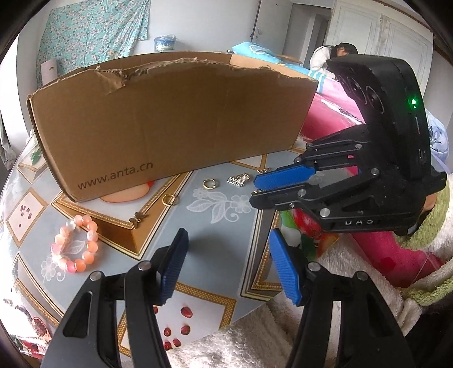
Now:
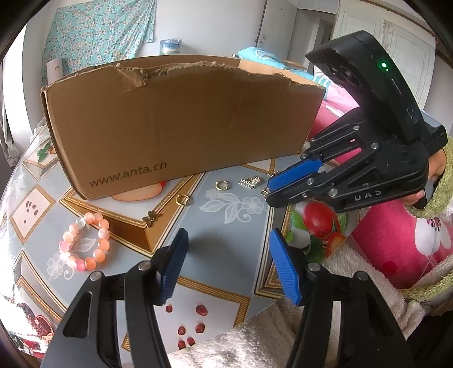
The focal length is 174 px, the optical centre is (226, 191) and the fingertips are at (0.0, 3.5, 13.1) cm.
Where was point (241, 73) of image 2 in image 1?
[225, 68]
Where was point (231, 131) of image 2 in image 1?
[217, 128]
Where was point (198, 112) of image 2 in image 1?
[181, 110]
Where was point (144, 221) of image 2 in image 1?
[131, 222]
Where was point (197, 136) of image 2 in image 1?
[181, 135]
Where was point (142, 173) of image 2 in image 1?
[129, 174]
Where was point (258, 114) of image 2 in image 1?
[245, 109]
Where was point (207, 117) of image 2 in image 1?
[191, 115]
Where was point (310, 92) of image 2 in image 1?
[301, 85]
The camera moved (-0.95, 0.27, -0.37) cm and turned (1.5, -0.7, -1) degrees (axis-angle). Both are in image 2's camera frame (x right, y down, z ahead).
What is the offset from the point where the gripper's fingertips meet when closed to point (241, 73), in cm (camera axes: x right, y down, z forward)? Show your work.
Same point in image 1: (225, 68)
Lens distortion: too large to triangulate
Depth by eye ≈ 11.6 cm
Right of the camera ≈ 1.2 cm
Down from the camera ≈ -9.4 cm
From the fingertips = (right, down, depth) - fingertips = (1.2, -9.4, 11.6) - (0.0, 3.5, 13.1) = (1.2, -12.9, -1.5) cm
Would the fingertips close on that exact spot? no
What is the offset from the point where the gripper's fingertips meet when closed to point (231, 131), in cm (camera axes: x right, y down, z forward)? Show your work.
Same point in image 1: (217, 128)
Lens distortion: small
With the camera's turn undone = (217, 128) rotated by (-1.5, 0.7, 1) degrees = (220, 133)
Disparity in x = 220 - 231 = -11 px
Pixels from centre = 220 - 226 = -6 px
Depth = (focal length · move right - pixels from centre · move ahead) / disparity = (174 · (-0.95) - (-6) · (-0.37)) / (-11) = (-165.3 - 2.22) / (-11) = -167.52 / (-11) = 15.2 cm
Right of the camera ≈ 0.5 cm
Down from the camera ≈ -5.5 cm
From the fingertips = (right, down, depth) - fingertips = (0.5, -5.5, 15.2) - (0.0, 3.5, 13.1) = (0.5, -9.0, 2.1) cm
Would the fingertips close on that exact spot? no
